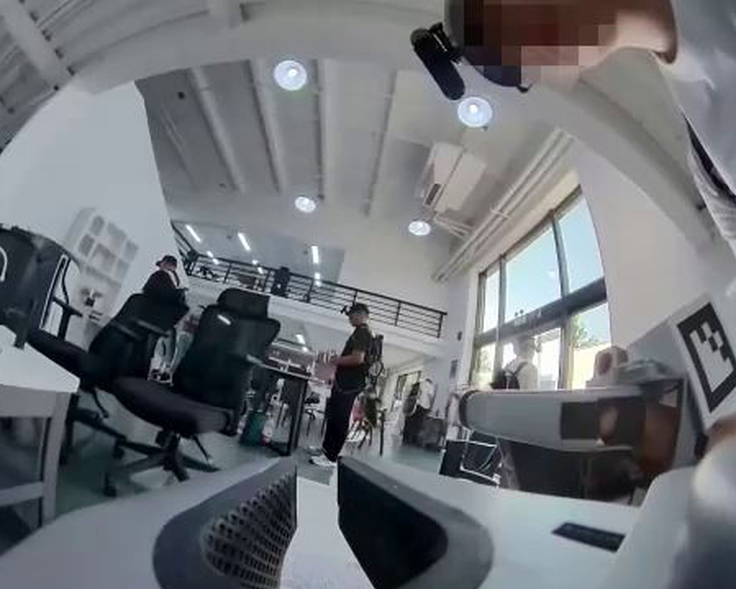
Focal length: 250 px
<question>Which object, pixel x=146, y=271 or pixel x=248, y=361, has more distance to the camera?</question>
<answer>pixel x=146, y=271</answer>
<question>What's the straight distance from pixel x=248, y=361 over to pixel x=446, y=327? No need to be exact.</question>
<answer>around 6.4 m</answer>
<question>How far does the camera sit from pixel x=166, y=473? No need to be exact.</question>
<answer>around 0.7 m</answer>
